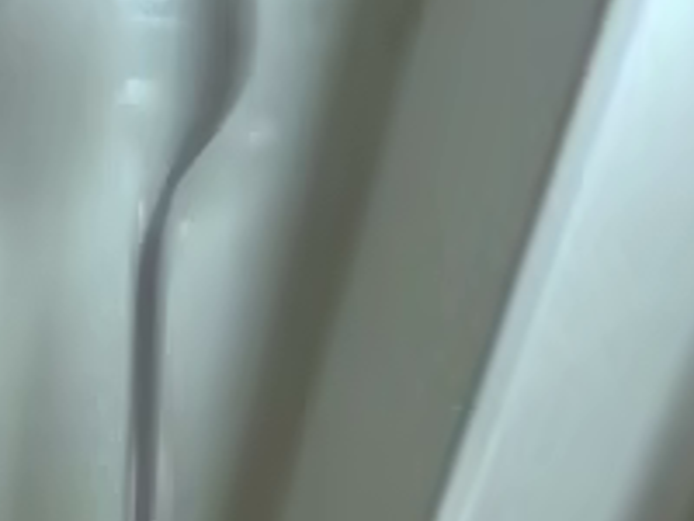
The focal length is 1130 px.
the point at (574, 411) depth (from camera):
10 in
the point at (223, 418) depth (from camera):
9 in
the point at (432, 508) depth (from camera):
8 in
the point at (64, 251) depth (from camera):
8 in
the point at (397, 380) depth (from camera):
8 in
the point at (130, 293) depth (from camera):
8 in
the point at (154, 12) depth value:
8 in
